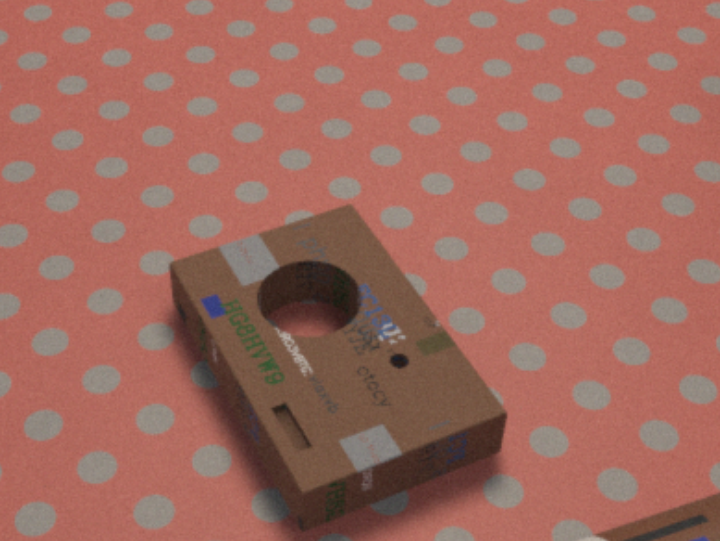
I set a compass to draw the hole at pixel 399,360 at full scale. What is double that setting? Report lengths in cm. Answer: About 0.8cm.
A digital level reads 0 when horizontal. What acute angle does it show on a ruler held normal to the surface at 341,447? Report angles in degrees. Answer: About 90°.
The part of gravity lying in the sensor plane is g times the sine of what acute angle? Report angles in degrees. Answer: About 45°.
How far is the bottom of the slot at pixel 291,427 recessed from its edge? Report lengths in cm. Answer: About 0.4cm.
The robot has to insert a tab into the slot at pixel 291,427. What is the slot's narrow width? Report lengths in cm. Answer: About 0.7cm.
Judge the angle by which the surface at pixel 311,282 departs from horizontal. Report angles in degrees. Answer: About 90°.
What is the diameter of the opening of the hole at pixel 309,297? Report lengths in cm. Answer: About 4.4cm.
